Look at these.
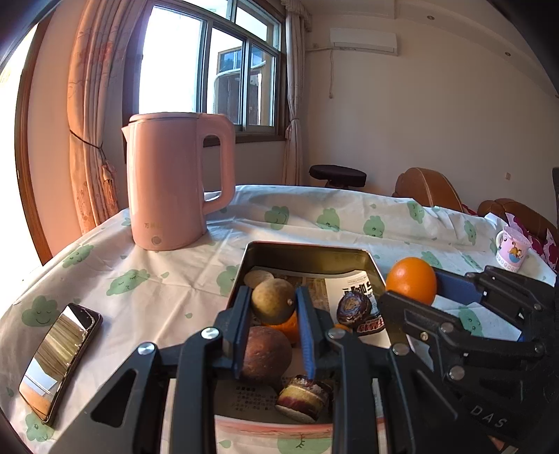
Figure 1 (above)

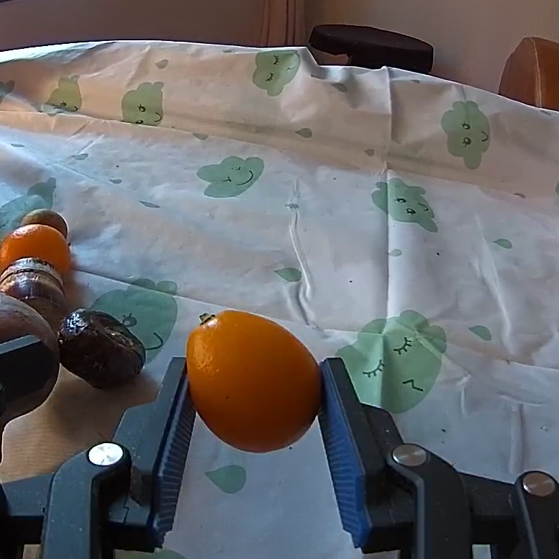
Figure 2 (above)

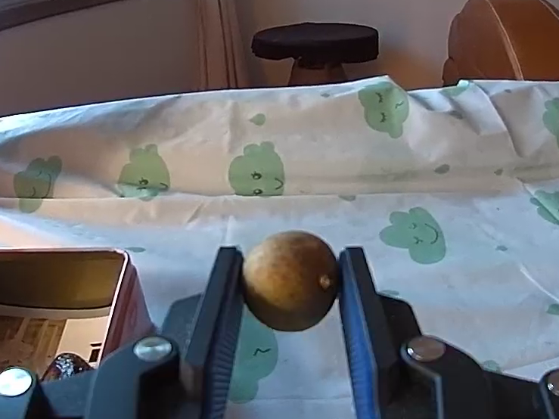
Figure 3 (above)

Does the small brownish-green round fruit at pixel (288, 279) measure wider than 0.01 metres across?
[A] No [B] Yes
B
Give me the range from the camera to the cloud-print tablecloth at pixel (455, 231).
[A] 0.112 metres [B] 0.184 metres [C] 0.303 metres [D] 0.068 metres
C
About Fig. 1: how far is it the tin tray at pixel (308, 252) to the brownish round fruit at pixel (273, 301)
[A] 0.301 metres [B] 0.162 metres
B
